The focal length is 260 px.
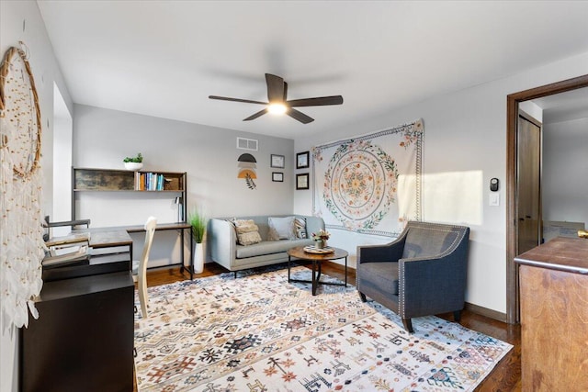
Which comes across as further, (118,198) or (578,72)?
(118,198)

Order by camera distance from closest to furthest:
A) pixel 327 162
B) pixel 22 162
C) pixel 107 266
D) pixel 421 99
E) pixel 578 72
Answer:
pixel 22 162 < pixel 107 266 < pixel 578 72 < pixel 421 99 < pixel 327 162

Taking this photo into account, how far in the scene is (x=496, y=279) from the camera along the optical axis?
2.59m

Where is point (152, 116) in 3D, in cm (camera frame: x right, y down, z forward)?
(-208, -117, 387)

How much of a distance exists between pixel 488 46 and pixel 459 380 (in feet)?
7.85

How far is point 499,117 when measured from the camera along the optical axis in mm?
2590

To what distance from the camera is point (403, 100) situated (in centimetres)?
319

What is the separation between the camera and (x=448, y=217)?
116 inches

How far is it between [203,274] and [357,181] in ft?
8.81

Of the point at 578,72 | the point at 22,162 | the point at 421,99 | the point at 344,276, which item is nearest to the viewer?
the point at 22,162

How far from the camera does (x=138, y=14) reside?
5.63 ft

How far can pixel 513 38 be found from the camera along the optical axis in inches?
75.4

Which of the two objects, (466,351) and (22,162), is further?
(466,351)

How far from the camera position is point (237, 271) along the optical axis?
3971 millimetres

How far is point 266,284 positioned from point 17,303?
263 cm

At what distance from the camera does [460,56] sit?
2168 mm

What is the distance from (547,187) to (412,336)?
12.7 feet

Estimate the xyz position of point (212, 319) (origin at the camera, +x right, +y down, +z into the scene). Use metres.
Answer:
(-0.77, 1.17, 2.49)

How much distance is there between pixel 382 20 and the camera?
68.4 inches

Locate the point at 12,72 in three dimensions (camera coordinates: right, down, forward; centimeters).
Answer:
(-123, -54, 116)

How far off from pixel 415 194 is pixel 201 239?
3.03 metres

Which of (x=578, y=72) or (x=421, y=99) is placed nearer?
(x=578, y=72)

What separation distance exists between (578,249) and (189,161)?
4.29 m
